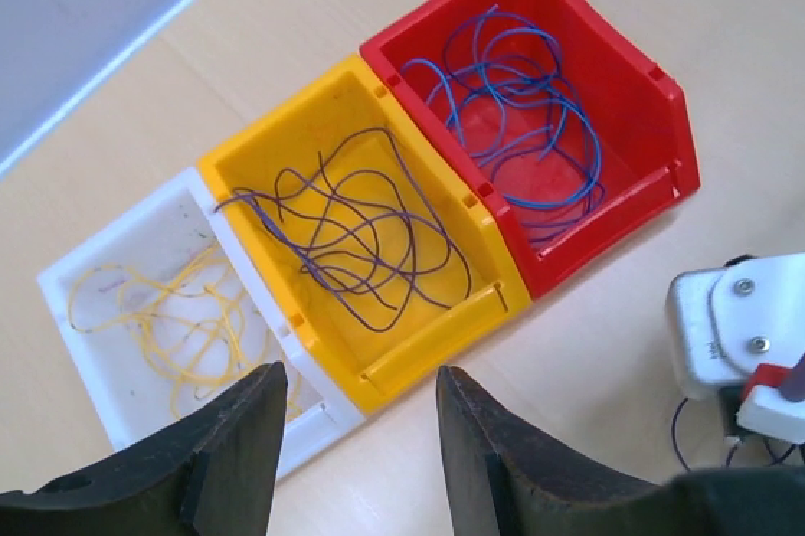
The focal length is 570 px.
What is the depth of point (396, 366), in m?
0.33
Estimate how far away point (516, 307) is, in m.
0.33
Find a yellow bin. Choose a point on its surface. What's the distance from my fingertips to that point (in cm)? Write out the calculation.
Where the fingertips would meet: at (359, 375), depth ≈ 14.9 cm
Yellow bin: at (382, 335), depth ≈ 37.1 cm
Ahead = object depth − fingertip depth = 37.1 − 14.9 = 22.2 cm
Right of the fingertips ≈ 0.6 cm
Down from the fingertips ≈ -0.2 cm
Straight-line distance = √(ahead² + right² + down²) = √(22.2² + 0.6² + (-0.2)²) = 22.2 cm
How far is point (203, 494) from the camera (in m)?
0.08
